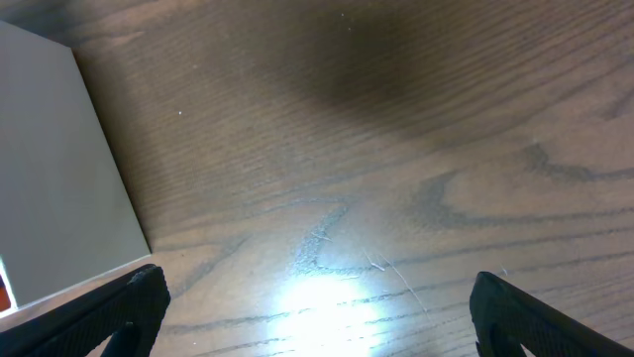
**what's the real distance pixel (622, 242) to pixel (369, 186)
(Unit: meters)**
0.164 m

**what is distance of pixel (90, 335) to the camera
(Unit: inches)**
2.6 in

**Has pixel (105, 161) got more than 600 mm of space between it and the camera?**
no

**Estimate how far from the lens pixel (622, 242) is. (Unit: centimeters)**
20.5 cm

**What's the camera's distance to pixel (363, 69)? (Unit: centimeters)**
22.8 cm

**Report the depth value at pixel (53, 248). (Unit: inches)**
7.3 in

